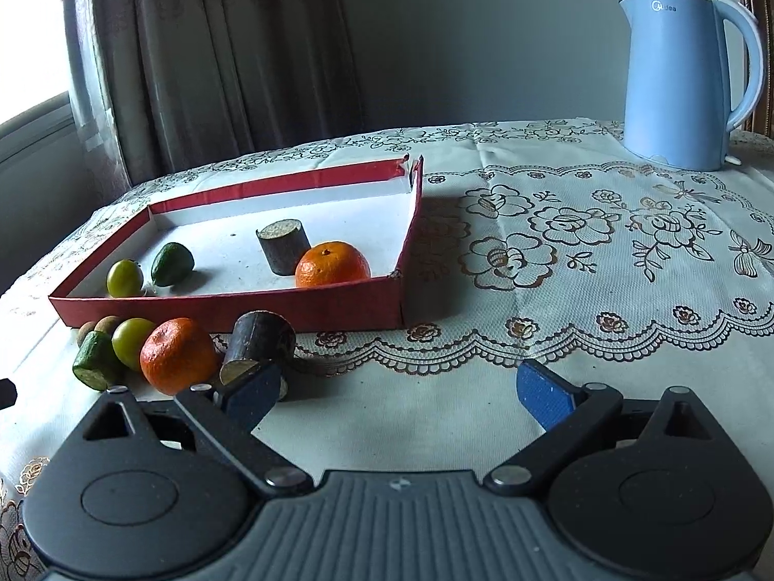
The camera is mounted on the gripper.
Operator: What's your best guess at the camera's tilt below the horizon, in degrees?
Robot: 36
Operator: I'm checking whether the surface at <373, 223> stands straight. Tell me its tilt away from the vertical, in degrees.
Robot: 88
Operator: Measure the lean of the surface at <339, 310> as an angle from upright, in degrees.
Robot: 5
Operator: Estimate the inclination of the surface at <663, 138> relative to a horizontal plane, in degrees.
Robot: 81
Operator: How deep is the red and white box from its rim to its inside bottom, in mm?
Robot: 32
